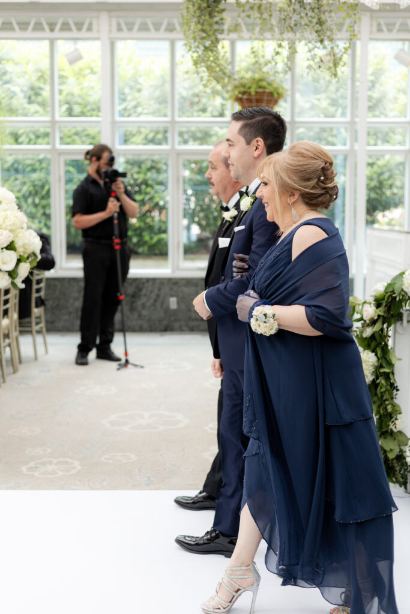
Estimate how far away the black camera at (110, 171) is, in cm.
626.2
